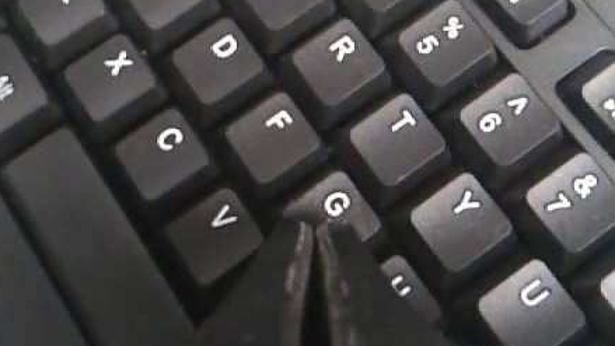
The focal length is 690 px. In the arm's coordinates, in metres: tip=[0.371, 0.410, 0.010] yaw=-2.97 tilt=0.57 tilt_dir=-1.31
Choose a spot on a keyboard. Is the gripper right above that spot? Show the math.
Keyboard: pixel (163, 31)
Where the gripper would land: (313, 307)
Error right in the picture ≈ -0.031 m
Error up in the picture ≈ 0.052 m
Picture right, in the arm's axes = (cos(yaw), sin(yaw)) = (cos(-2.97), sin(-2.97)) = (-0.985, -0.171)
Picture up, in the arm's axes = (-sin(yaw), cos(yaw)) = (0.171, -0.985)
Move = error right * picture right + error up * picture up = -0.031 * (-0.985, -0.171) + 0.052 * (0.171, -0.985) = (0.039, -0.046) m
New position = tip + move = (0.371, 0.410) + (0.039, -0.046) = (0.410, 0.364) m
Distance to move = sqrt(0.039^2 + (-0.046)^2) = 0.060 m
Lined up (within 0.02 m)? 0.060 >= 0.02, so no
